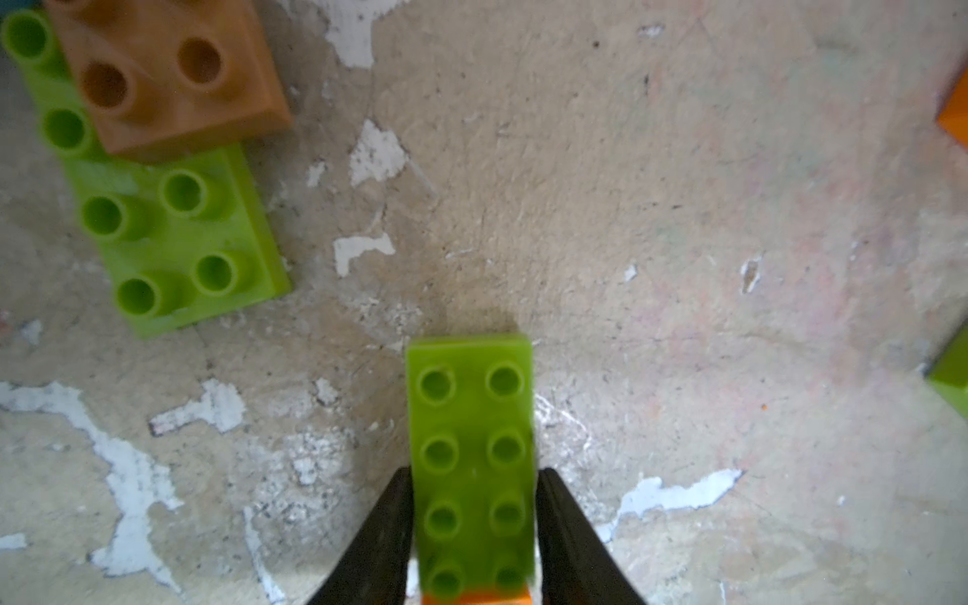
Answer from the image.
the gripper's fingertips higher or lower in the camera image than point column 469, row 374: Lower.
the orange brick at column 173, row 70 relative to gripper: Left: 5.4 centimeters / up: 9.4 centimeters / forward: 0.7 centimeters.
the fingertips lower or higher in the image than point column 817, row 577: Higher.
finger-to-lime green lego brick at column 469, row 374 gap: 3.5 centimeters.
